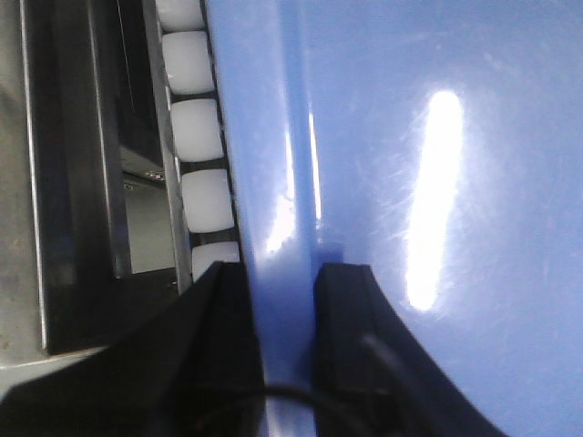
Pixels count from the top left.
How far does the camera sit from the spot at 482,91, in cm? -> 12.4 centimetres
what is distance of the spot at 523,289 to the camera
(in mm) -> 131 millimetres
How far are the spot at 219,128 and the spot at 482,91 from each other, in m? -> 0.105 metres
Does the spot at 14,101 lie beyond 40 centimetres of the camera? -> nope
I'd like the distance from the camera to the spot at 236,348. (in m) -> 0.083 metres
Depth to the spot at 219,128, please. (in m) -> 0.190 metres
